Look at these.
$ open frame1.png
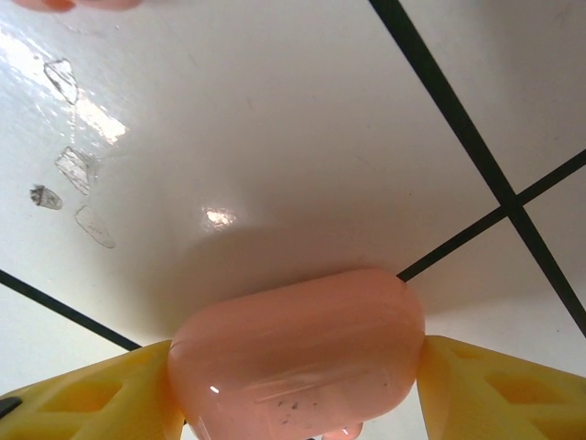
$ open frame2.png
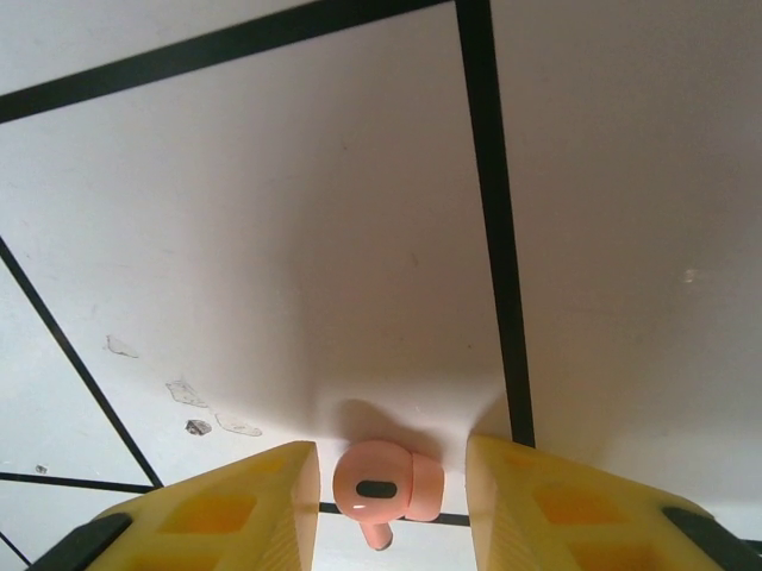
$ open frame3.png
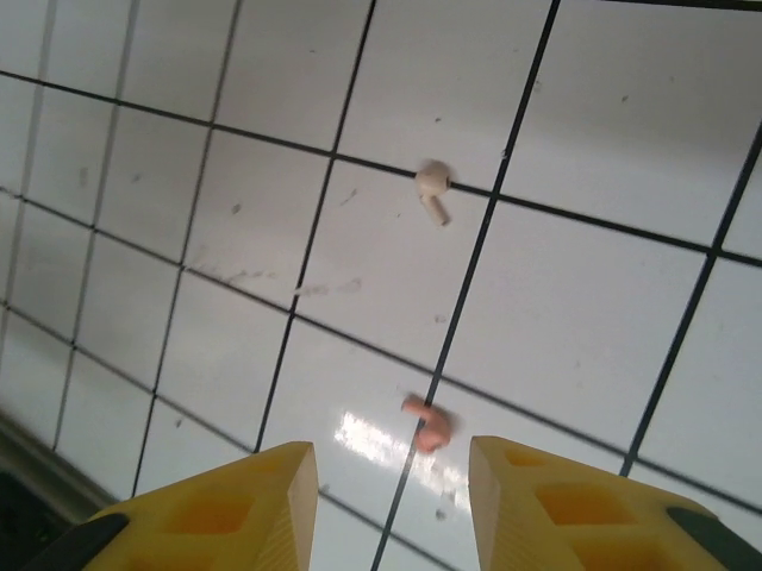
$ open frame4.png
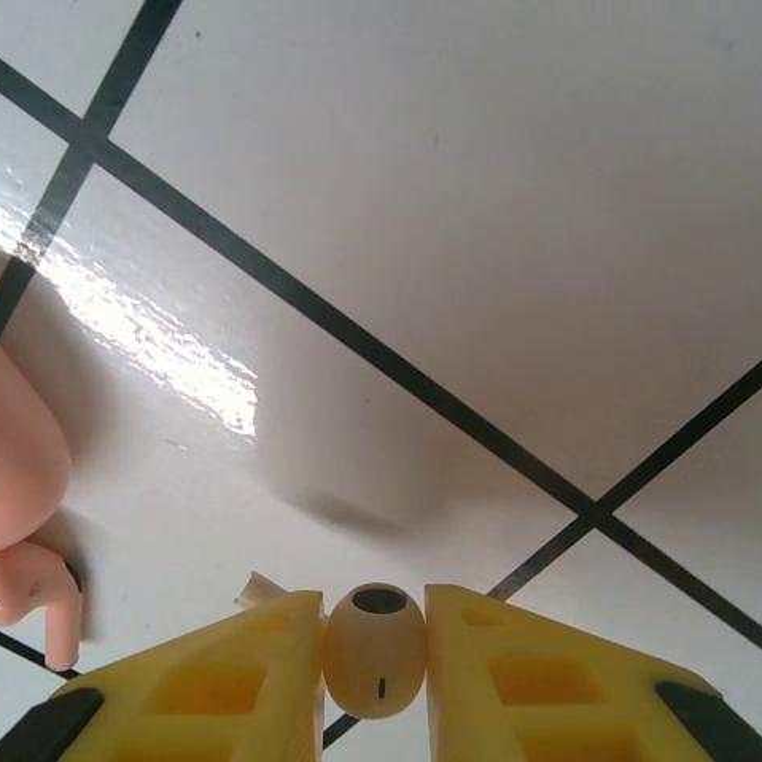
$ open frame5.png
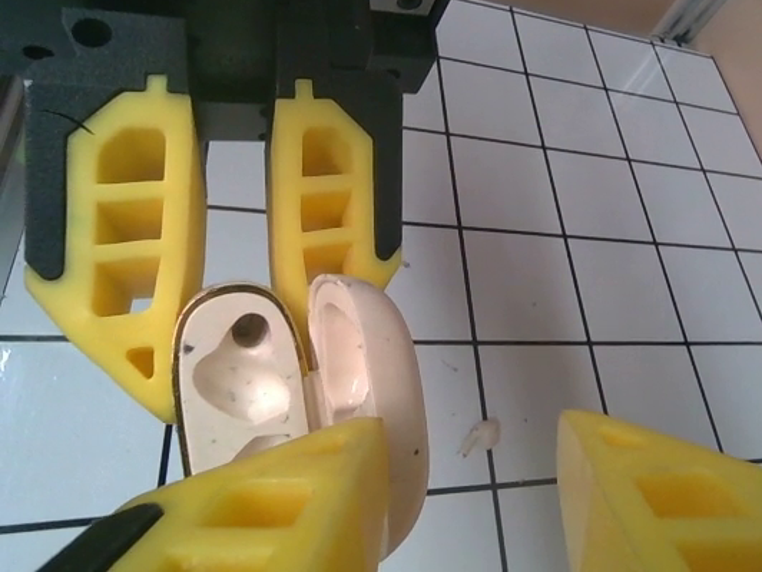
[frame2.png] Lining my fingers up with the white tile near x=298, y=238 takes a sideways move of 16 mm left.
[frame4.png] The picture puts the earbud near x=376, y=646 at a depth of 81 mm.
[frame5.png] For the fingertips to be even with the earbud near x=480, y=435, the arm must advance 217 mm.
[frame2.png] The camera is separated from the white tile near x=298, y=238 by 77 mm.
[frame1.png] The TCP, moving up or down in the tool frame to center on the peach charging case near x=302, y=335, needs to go 16 mm up.
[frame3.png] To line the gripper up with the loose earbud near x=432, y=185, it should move 25 mm right and 11 mm up.
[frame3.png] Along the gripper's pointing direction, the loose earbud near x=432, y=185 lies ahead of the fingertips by 180 mm.
